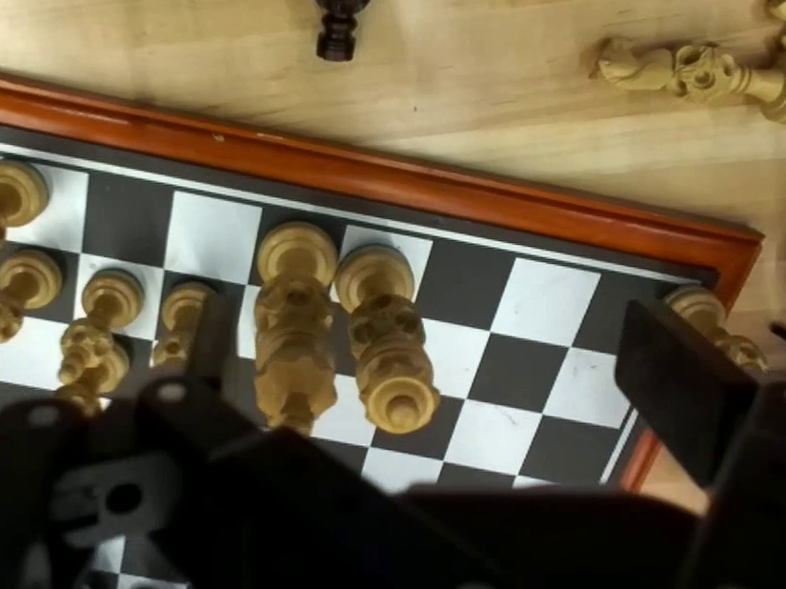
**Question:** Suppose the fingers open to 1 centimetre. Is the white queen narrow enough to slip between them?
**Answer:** no

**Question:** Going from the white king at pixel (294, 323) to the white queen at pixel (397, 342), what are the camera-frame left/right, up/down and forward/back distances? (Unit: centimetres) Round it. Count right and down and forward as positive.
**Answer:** 4, 1, 0

